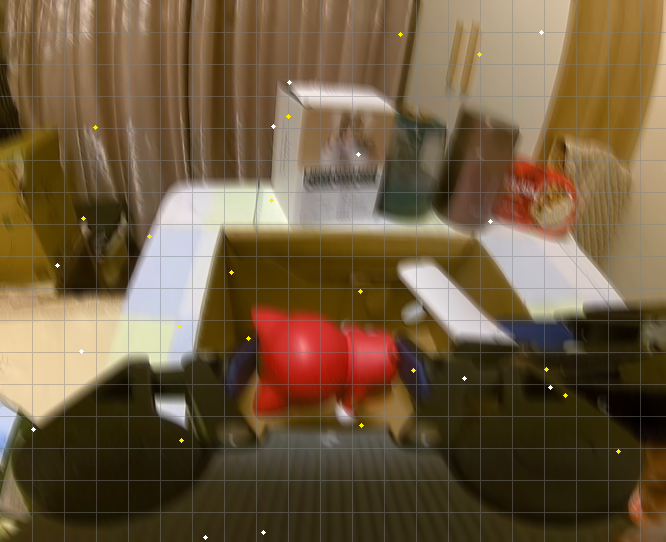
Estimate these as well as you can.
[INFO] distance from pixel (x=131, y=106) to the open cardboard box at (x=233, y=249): 1.279 meters
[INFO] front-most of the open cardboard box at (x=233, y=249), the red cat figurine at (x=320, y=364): the red cat figurine
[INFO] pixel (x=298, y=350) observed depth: 0.126 meters
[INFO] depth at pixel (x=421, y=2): 0.932 meters
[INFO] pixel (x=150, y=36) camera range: 0.858 meters
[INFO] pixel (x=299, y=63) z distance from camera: 1.073 meters
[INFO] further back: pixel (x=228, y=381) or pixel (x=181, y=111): pixel (x=181, y=111)
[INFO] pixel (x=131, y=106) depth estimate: 1.022 meters
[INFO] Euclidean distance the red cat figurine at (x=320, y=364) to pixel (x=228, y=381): 0.038 meters
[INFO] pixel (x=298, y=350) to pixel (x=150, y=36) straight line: 1.373 meters
